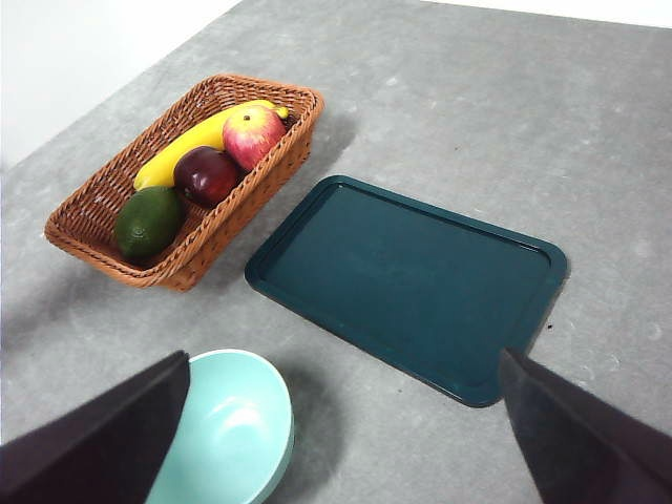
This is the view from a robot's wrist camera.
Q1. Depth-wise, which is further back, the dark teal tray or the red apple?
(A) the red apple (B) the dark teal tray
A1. A

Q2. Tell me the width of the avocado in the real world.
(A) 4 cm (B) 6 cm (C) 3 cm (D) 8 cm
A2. D

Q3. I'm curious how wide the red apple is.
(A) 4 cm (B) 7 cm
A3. B

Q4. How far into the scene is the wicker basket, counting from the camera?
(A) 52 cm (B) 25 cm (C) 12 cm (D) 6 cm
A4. A

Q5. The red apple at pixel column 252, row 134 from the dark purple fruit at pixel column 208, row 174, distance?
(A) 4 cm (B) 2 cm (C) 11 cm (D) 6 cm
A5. D

